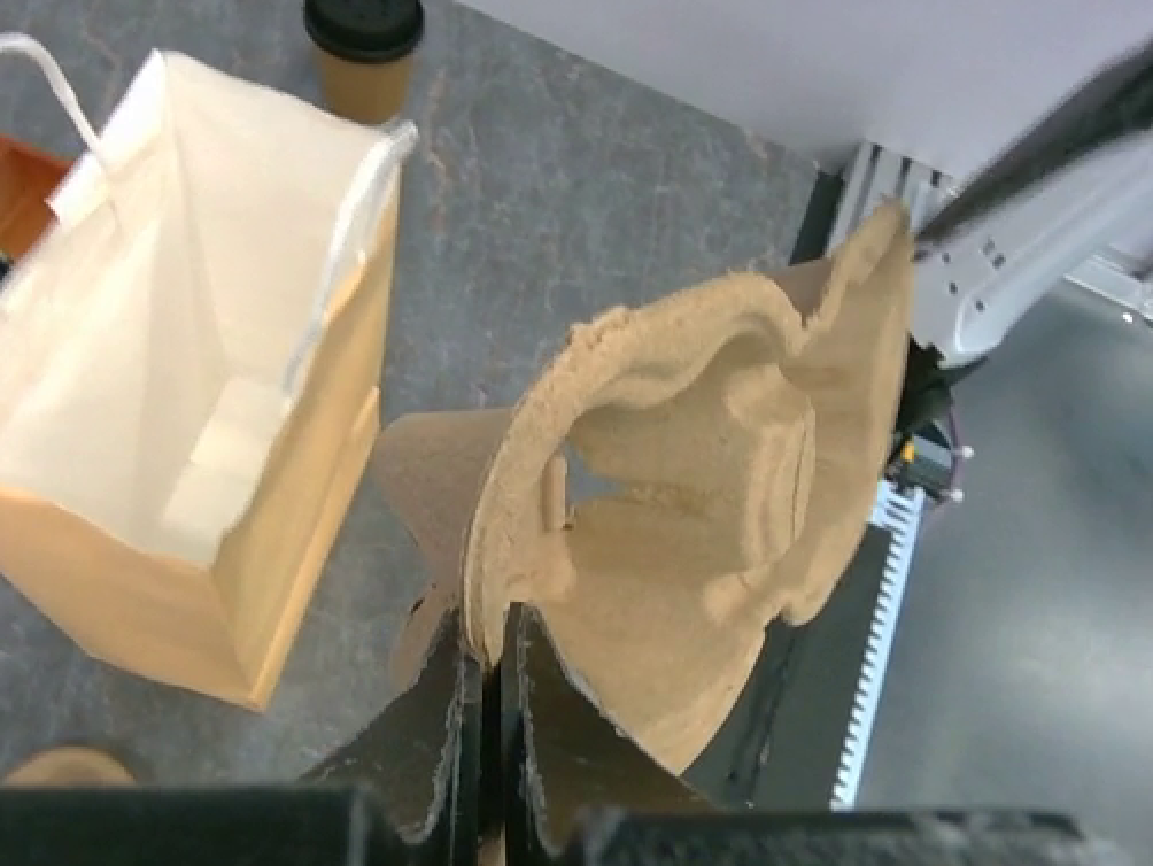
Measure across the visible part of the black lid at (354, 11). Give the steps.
True size: about 8.4 cm
Endpoints: (304, 11), (421, 11)
Size in the image = 421 - 304 = 117 px
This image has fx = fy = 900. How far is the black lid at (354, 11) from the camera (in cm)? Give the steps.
Distance = focal length * true size / size in the image = 900 * 8.4 / 117 = 64.6 cm
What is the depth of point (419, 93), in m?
0.76
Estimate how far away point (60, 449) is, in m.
0.40
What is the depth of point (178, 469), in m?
0.58
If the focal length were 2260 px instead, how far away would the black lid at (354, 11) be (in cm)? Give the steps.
Distance = focal length * true size / size in the image = 2260 * 8.4 / 117 = 162.3 cm
